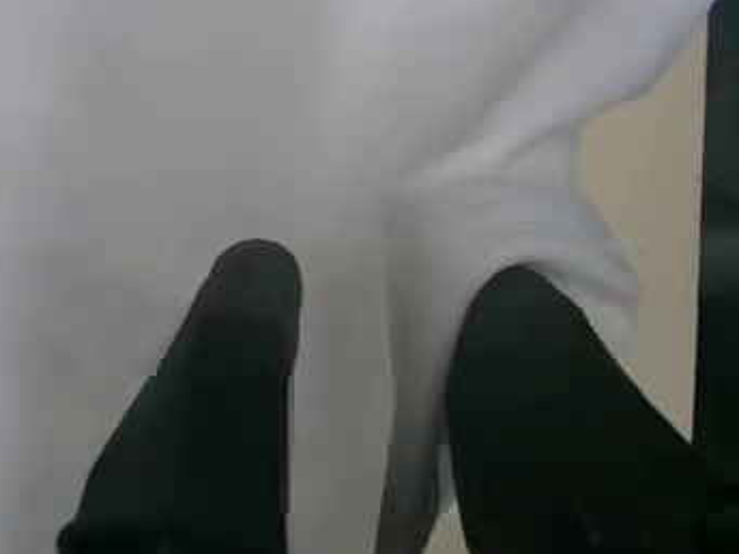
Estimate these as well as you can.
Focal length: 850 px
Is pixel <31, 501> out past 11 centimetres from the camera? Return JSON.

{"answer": true}

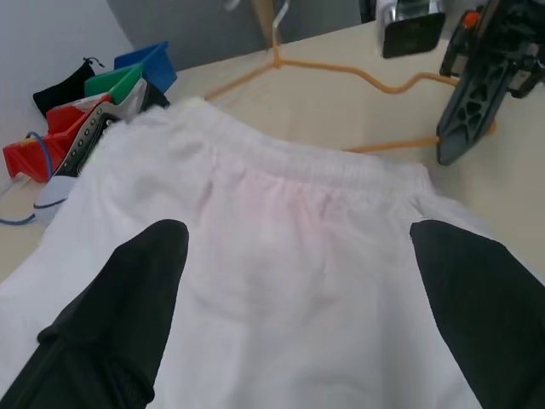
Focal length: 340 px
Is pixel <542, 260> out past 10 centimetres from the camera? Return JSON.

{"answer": true}

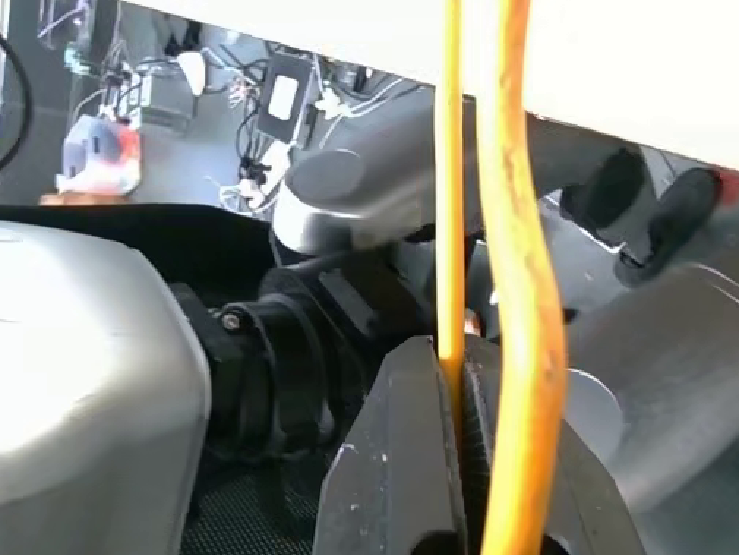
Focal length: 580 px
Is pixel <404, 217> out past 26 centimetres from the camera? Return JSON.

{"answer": true}

